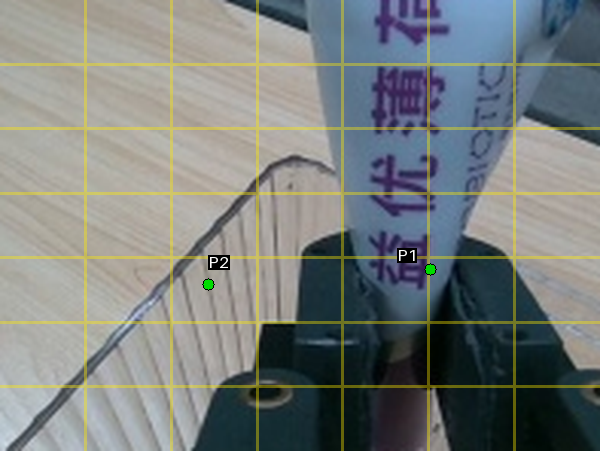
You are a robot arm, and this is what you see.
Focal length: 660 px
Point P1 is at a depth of 8.6 centimetres.
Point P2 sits 13.5 centimetres from the camera.
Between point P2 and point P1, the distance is 6.1 centimetres.
